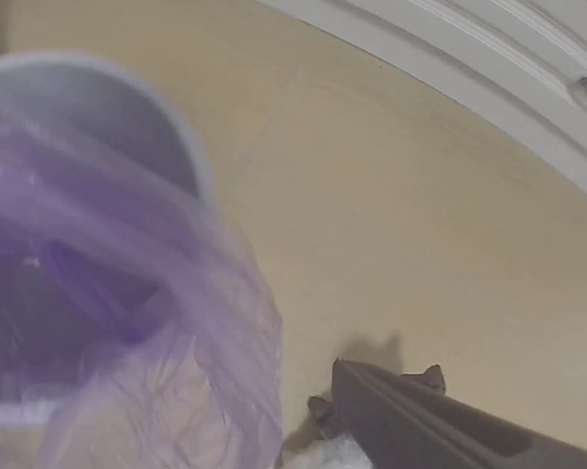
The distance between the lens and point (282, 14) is 56.4cm.
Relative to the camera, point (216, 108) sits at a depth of 49.0cm.
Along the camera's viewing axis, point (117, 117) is 24.0cm out.
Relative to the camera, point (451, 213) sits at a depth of 55.4cm.
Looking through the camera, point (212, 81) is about 49.9cm away.
